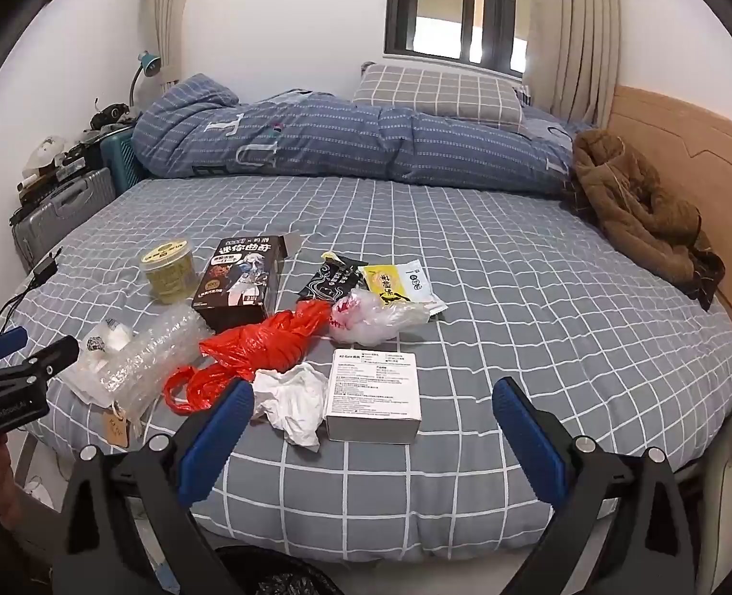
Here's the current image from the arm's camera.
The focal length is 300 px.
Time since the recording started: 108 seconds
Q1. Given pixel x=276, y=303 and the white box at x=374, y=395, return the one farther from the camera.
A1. pixel x=276, y=303

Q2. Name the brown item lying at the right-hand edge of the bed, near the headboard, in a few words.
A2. A crumpled brown blanket or garment

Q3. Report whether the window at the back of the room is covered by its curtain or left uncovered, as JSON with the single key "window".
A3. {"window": "uncovered"}

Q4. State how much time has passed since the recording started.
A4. 108 seconds

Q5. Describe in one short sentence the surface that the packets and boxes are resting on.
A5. They are on a bed covered with a grey sheet patterned with white grid lines.

